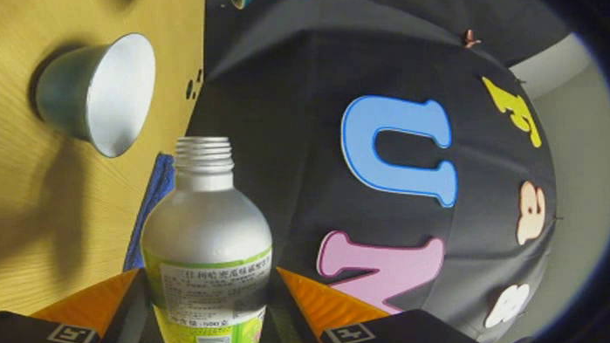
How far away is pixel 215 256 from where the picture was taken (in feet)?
0.33

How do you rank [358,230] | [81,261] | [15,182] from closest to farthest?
[15,182] → [81,261] → [358,230]

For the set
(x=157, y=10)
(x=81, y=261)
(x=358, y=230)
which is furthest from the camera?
(x=358, y=230)

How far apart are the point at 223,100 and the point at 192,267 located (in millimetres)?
587

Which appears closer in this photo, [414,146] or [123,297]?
[123,297]

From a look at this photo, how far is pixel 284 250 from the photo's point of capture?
49.8 cm

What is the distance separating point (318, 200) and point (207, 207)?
0.45 meters

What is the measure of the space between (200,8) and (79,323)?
56.5 centimetres

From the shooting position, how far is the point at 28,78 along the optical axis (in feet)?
0.22

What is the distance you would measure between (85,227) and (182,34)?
14.04 inches

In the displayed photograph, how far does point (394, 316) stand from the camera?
0.09 metres

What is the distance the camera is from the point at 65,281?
0.13m

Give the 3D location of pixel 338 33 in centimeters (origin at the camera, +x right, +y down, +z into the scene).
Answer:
(13.1, -40.8, 60.6)

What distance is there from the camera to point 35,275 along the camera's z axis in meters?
0.09

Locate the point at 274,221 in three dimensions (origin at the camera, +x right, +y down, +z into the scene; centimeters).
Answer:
(-5.8, 11.1, 51.6)

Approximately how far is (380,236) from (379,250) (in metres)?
0.03

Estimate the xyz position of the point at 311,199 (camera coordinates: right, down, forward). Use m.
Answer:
(0.014, 0.063, 0.542)

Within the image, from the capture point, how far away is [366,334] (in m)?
0.08

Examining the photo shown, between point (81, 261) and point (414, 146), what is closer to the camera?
point (81, 261)

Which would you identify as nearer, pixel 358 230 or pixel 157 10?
pixel 157 10

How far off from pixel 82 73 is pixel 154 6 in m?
0.21

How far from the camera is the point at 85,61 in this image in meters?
0.08

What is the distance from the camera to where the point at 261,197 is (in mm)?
531
